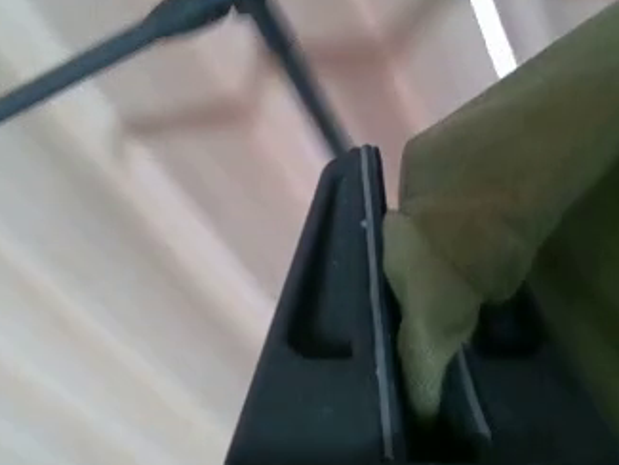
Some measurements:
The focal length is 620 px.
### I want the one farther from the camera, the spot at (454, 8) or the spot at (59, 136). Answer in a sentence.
Of the spot at (454, 8) and the spot at (59, 136), the more distant from the viewpoint is the spot at (59, 136).

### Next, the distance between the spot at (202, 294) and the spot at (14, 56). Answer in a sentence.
Taking depth into account, the spot at (202, 294) and the spot at (14, 56) are 41.5 centimetres apart.

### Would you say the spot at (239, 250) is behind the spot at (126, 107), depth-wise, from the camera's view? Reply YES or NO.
YES

